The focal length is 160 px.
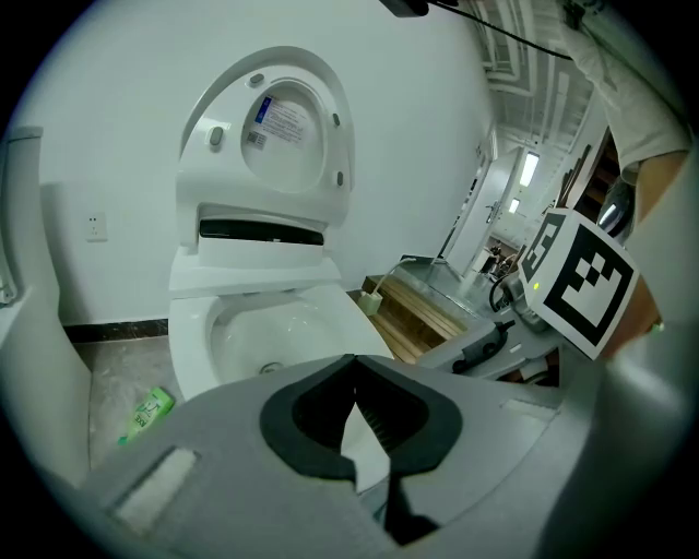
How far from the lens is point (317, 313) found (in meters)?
0.454

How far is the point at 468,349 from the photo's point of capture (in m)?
0.119

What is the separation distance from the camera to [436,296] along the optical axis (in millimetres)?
1187

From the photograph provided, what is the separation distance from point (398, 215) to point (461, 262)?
1865 millimetres

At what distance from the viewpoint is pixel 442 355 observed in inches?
5.53

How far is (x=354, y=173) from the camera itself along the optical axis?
427 mm

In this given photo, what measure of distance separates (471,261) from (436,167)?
1.605 m

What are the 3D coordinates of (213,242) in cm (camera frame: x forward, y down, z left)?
(25.9, -6.5, 26.3)

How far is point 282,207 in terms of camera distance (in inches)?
12.96

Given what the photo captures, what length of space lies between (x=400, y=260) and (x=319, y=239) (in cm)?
103.4

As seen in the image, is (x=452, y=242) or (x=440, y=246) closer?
(x=440, y=246)

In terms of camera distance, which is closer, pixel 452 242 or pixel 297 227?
pixel 297 227

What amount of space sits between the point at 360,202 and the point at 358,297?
591mm

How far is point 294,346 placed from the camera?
0.436m

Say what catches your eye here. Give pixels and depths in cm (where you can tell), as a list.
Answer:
- green bottle (147, 413)
- bowl (272, 328): 41.9 cm

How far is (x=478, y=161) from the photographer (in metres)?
1.380

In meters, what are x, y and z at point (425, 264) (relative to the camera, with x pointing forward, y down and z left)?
(1.797, -0.141, -0.861)
